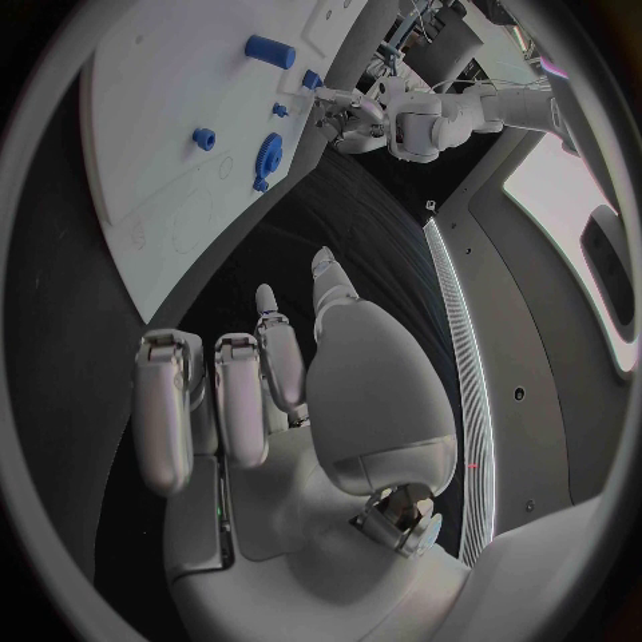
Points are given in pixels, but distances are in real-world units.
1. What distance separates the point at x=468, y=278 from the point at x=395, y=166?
~192.4 cm
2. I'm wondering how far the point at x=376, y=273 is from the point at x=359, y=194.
~96.1 cm
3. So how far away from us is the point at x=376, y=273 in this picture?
~106.5 cm
